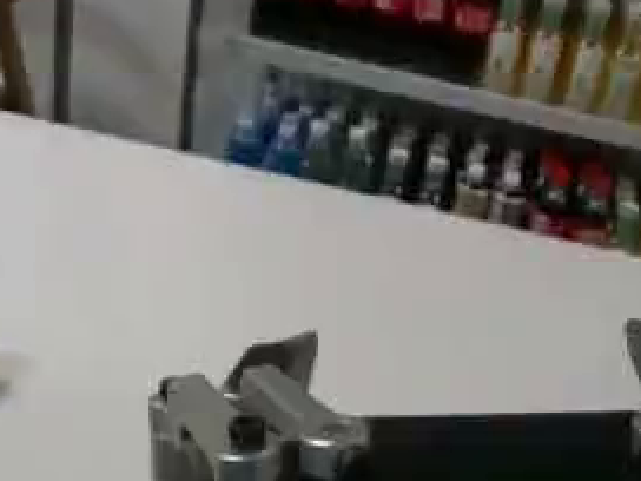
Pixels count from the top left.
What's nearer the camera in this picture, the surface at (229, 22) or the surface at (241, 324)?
surface at (241, 324)
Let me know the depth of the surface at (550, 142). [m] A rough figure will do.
1.5
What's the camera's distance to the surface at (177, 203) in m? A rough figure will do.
0.6
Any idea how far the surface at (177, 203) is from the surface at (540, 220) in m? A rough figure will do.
0.9
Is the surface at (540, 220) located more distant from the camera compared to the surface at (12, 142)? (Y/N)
Y
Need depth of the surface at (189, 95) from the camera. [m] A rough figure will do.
1.4
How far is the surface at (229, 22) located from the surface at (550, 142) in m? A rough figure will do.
0.7
